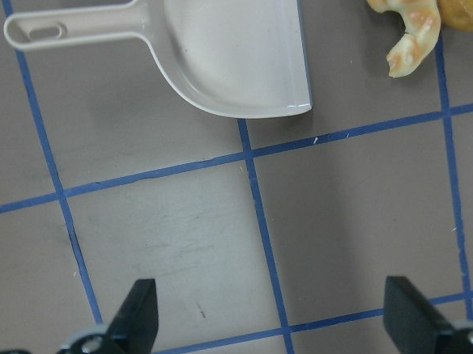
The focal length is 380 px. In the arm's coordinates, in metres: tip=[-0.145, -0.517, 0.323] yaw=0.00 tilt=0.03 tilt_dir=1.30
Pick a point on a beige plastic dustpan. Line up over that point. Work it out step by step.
Beige plastic dustpan: at (228, 52)
Spot straight below the gripper: (256, 176)
Offset right in the picture: about -0.030 m
Offset up in the picture: about 0.145 m
Picture right, in the arm's axes = (cos(yaw), sin(yaw)) = (cos(0.00), sin(0.00)) = (1.000, 0.000)
Picture up, in the arm's axes = (-sin(yaw), cos(yaw)) = (0.000, 1.000)
Move = offset right * picture right + offset up * picture up = -0.030 * (1.000, 0.000) + 0.145 * (0.000, 1.000) = (-0.030, 0.145) m
New position = tip + move = (-0.145, -0.517) + (-0.030, 0.145) = (-0.175, -0.372) m
Length of the move = sqrt((-0.030)^2 + 0.145^2) = 0.148 m
Lined up before the move (within 0.02 m)? 0.148 >= 0.02, so no
